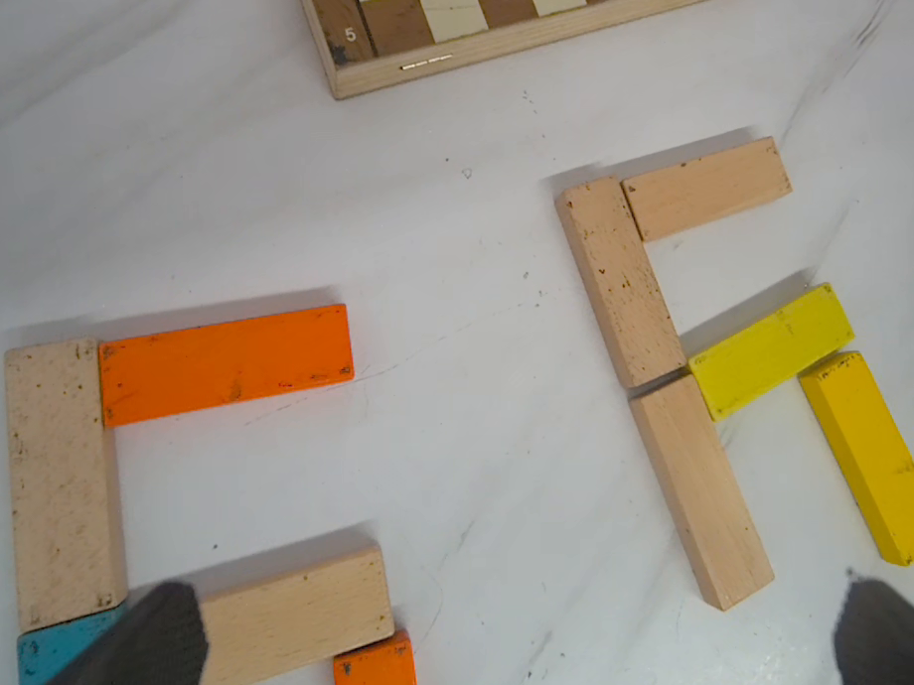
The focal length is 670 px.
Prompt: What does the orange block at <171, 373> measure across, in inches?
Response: 1.1 inches

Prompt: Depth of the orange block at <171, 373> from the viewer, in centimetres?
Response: 25.1 centimetres

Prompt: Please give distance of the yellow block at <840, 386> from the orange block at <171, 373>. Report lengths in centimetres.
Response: 29.4 centimetres

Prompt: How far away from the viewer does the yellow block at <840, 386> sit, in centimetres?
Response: 32.3 centimetres

